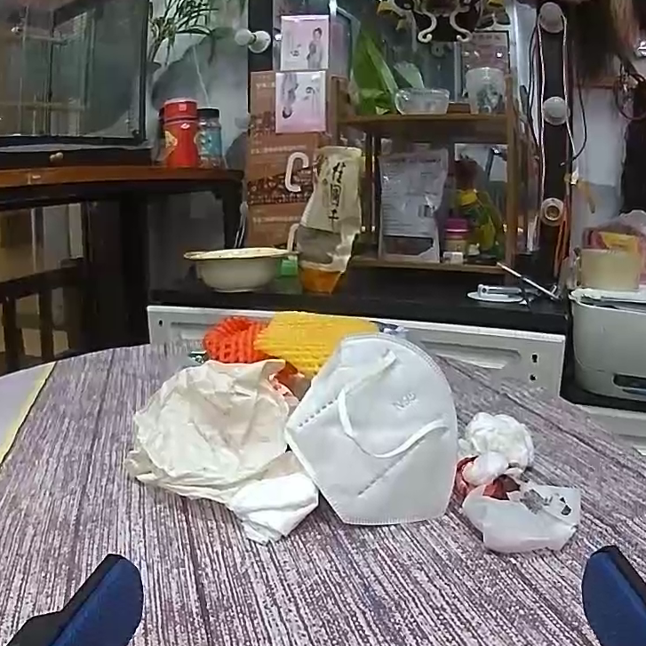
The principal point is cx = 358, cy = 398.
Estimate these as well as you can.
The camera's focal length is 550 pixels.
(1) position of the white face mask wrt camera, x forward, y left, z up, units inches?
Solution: (12.7, -0.2, -0.6)
